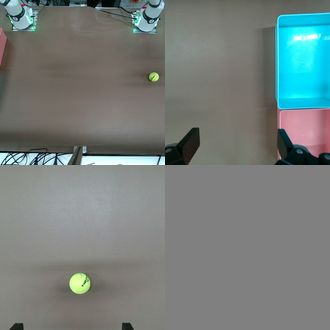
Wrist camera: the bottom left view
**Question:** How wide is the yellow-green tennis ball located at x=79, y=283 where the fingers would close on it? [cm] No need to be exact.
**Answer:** 6

